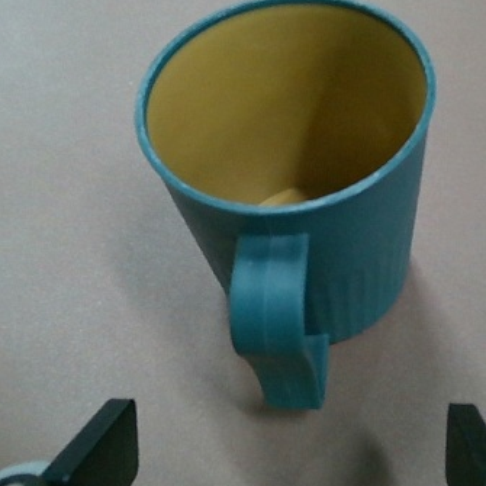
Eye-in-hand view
> In the real world, how wide is the cup in centimeters? No need to be exact.
7
> how far away is the cup from the camera in this shot
[centimeters] No need to be exact.
21
> Tell me the actual length of the cup. [centimeters] No need to be exact.
12
